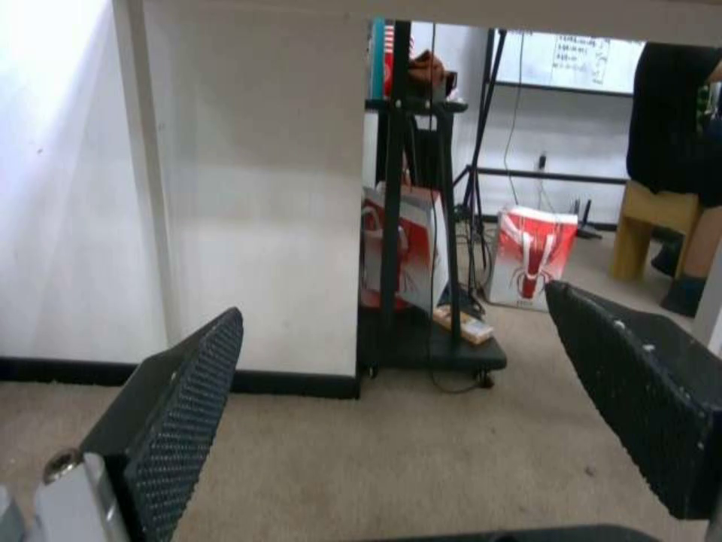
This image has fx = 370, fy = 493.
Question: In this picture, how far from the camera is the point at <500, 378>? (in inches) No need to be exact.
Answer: That's 42 in.

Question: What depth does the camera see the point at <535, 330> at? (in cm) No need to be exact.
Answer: That's 134 cm.

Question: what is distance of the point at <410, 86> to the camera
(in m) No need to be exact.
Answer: Estimated at 0.91 m.

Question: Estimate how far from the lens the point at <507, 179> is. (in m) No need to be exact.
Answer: 2.83 m.

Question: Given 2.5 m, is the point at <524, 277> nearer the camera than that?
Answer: Yes.

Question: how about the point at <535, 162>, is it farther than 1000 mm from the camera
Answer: Yes.

